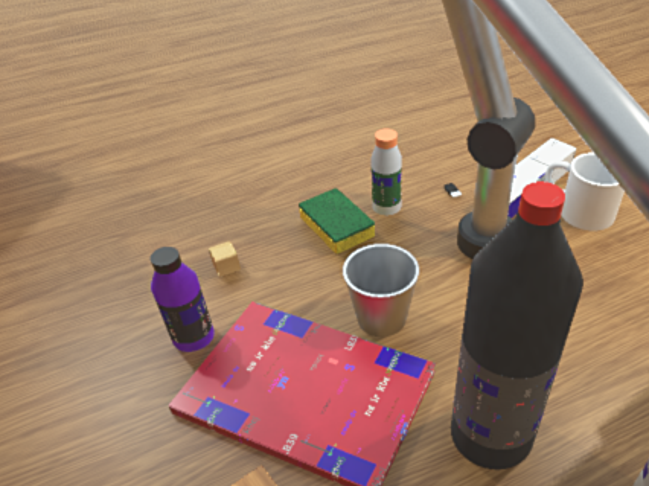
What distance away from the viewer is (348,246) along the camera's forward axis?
850 millimetres

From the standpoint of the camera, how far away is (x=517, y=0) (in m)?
0.527

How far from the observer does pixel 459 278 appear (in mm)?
796

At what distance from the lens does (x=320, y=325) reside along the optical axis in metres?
0.733

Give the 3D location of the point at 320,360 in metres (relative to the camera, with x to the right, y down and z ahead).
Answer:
(-0.003, 0.135, 0.693)

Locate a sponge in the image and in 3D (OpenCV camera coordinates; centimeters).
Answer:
(337, 220), at (2.0, -3.1, 86.2)

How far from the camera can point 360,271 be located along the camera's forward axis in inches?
29.07

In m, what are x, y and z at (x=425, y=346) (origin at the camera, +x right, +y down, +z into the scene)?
(0.121, 0.124, 0.715)

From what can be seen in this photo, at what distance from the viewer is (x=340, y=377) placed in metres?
0.673

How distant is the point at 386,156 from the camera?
0.844 m

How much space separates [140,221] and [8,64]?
662mm

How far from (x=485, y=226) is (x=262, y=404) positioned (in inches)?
14.38

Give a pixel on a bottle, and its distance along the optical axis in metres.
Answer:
[514, 331], 0.452 metres

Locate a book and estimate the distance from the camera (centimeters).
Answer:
(308, 396), 65.7 centimeters

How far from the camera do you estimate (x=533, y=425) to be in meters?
0.549
